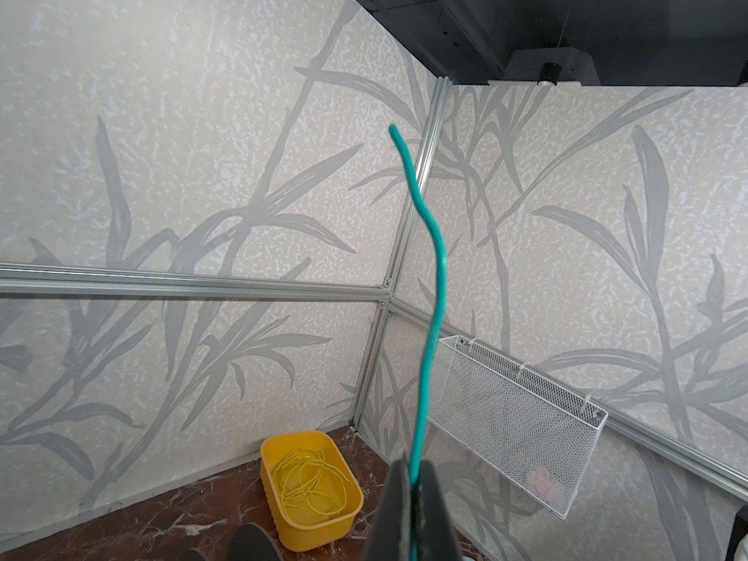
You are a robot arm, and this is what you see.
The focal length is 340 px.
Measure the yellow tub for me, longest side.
close to 24.3 centimetres
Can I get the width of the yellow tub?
Just about 17.0 centimetres.
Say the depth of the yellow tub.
It's roughly 58.9 centimetres from the lens.
